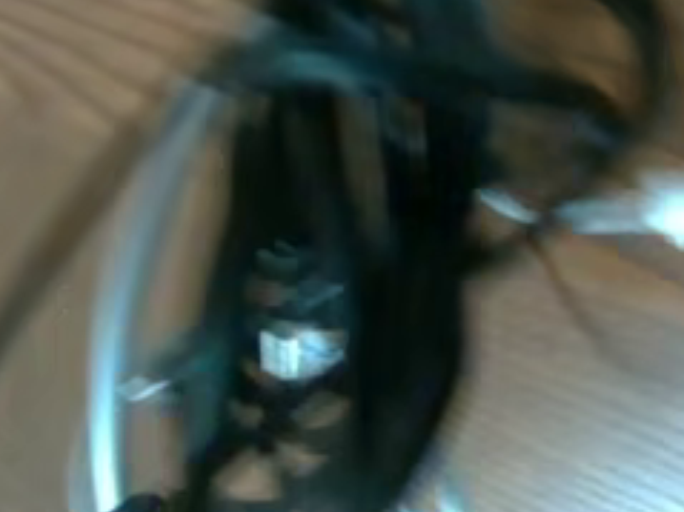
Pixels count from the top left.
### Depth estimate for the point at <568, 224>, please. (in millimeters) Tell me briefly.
Depth: 254 millimetres.

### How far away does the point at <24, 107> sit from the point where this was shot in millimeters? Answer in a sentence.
I'd say 443 millimetres.

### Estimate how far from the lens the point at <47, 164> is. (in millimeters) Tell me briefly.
About 429 millimetres.

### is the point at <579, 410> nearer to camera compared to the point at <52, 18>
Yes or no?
Yes.

